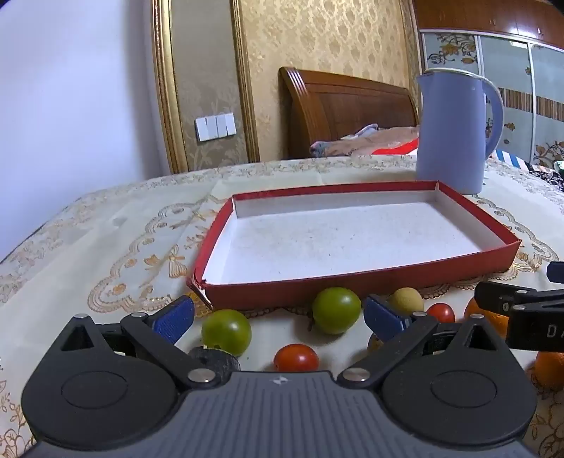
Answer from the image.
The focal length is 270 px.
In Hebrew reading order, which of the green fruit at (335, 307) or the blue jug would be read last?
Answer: the green fruit
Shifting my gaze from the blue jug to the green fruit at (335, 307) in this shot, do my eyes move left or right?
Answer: left
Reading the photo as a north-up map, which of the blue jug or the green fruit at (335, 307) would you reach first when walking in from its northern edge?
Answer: the blue jug
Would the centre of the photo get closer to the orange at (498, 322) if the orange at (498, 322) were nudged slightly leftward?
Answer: yes
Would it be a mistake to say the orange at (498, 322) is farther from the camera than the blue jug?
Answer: yes
